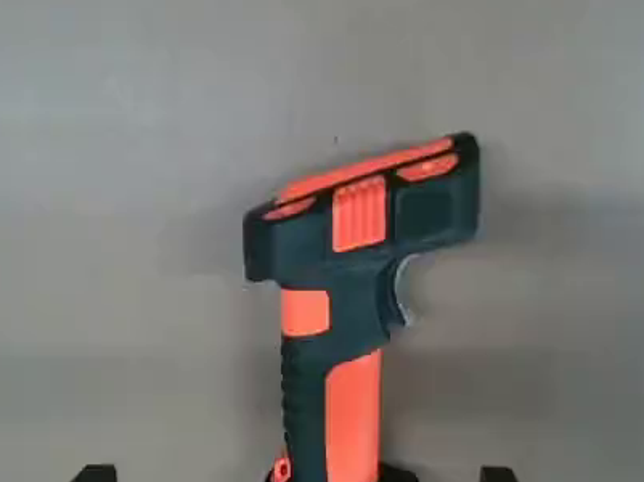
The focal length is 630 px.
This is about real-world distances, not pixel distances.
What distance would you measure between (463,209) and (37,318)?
0.698 feet

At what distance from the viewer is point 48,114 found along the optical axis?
0.30 meters

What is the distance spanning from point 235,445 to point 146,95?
17.6cm

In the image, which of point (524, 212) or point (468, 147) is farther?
point (524, 212)

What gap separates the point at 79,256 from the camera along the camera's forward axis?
0.996 ft

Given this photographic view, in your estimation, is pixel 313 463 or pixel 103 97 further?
pixel 103 97

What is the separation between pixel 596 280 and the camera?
0.974 ft

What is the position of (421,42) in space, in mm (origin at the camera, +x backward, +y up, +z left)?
(-287, 90, -45)

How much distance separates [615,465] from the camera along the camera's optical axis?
30.7cm

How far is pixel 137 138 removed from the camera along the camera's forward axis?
0.30m

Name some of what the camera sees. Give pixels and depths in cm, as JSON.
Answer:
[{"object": "scanner", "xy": [352, 418], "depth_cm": 26.8}]

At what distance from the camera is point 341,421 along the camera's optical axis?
0.27 metres

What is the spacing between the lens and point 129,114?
295 millimetres

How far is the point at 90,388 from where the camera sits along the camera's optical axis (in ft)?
1.02

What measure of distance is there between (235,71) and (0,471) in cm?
23.6

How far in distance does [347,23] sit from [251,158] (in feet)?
0.25

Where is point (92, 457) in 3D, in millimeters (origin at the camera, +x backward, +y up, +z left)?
(-315, -111, 118)
